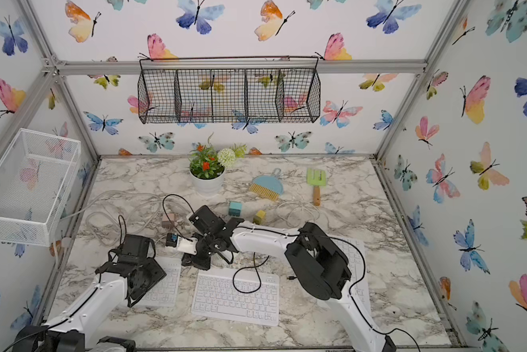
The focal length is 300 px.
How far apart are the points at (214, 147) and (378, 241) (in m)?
0.629
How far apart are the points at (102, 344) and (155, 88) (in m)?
0.748
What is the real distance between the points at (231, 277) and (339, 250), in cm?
39.4
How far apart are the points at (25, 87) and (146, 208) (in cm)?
51.5
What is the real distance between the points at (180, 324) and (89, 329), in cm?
39.1
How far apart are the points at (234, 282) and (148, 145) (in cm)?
66.8
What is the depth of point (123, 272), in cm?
61.9
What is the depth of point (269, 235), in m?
0.644
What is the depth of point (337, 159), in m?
1.229
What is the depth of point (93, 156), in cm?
123.8
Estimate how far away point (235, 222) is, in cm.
75.5
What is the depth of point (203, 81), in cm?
97.4
